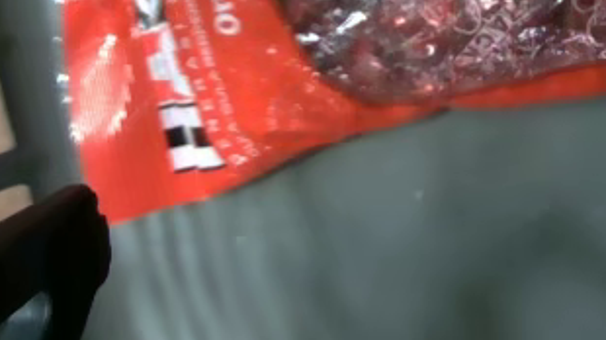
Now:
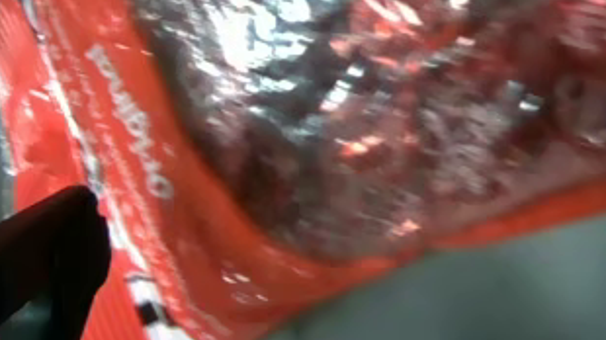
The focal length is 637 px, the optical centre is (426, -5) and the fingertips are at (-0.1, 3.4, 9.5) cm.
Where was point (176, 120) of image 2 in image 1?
out of view
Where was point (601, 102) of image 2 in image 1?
[605, 11]
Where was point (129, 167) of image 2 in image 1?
[199, 5]
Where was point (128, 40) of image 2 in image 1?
out of view
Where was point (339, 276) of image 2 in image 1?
[367, 118]
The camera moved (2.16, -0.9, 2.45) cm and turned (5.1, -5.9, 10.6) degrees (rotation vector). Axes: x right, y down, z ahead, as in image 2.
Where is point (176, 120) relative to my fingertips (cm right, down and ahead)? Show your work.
In image 1: out of view, so can't triangulate
Estimated depth ≈ 10.5 cm
Right of the camera = (x - centre x) · depth / focal length = (176 - 426) · 10.5 / 637 = -4.1 cm
Down from the camera = (y - centre y) · depth / focal length = (120 - (-5)) · 10.5 / 637 = 2.1 cm
Offset = (right, down, depth) - fingertips = (-4.1, 2.1, 10.5) - (-0.1, 3.4, 9.5) = (-4.0, -1.3, 1.0) cm
Would the fingertips close on that exact spot? maybe
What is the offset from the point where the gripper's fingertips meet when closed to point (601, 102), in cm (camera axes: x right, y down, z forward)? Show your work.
In image 1: (605, 11)
Lens distortion: small
Corrected for the turn = (605, 11) rotated by (-5.1, 5.9, -10.6) degrees = (684, 28)
Shift in x = 684 - 601 = 83 px
Pixels from centre = 684 - 426 = 258 px
Depth = (focal length · move right - pixels from centre · move ahead) / shift = (637 · 2.16 - 258 · 2.45) / 83 = (1375.92 - 632.1) / 83 = 743.82 / 83 = 9.0 cm
Right of the camera = (x - centre x) · depth / focal length = (601 - 426) · 9.0 / 637 = 2.5 cm
Down from the camera = (y - centre y) · depth / focal length = (102 - (-5)) · 9.0 / 637 = 1.5 cm
Offset = (right, down, depth) - fingertips = (2.5, 1.5, 9.0) - (-0.1, 3.4, 9.5) = (2.6, -1.9, -0.5) cm
Would the fingertips close on that exact spot? no
